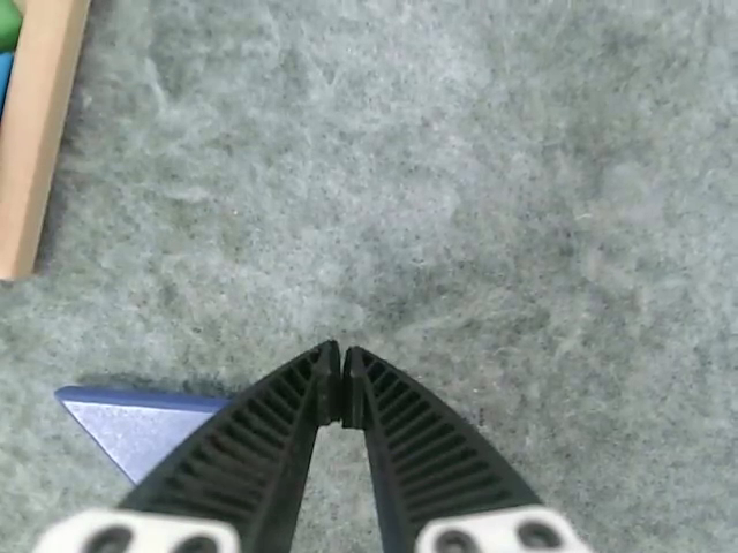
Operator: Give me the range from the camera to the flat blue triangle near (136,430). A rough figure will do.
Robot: The picture puts the flat blue triangle near (136,430) at a depth of 13cm.
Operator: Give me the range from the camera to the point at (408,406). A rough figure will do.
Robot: The picture puts the point at (408,406) at a depth of 11cm.
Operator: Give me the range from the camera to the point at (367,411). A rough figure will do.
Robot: The picture puts the point at (367,411) at a depth of 11cm.
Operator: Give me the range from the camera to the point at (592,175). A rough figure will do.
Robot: The picture puts the point at (592,175) at a depth of 15cm.
